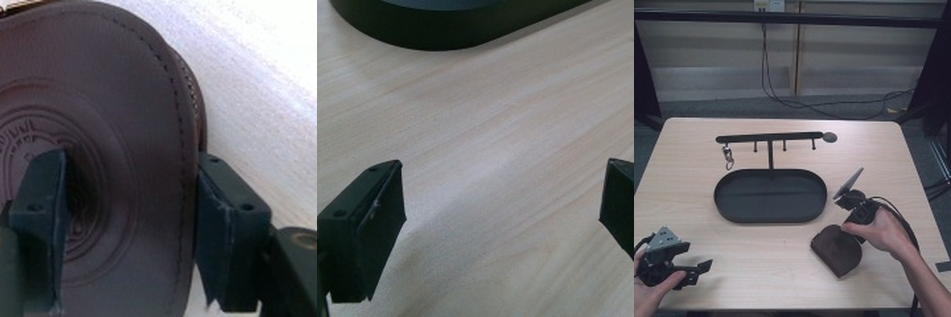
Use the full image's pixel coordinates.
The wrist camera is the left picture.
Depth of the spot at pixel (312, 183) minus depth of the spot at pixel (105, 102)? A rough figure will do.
3 cm
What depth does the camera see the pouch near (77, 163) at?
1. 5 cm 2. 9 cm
2. 9 cm
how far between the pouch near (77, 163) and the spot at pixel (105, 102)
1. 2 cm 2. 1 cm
1. 2 cm
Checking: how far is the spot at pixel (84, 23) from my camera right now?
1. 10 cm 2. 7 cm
1. 10 cm
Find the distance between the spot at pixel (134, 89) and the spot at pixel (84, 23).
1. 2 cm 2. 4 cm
1. 2 cm
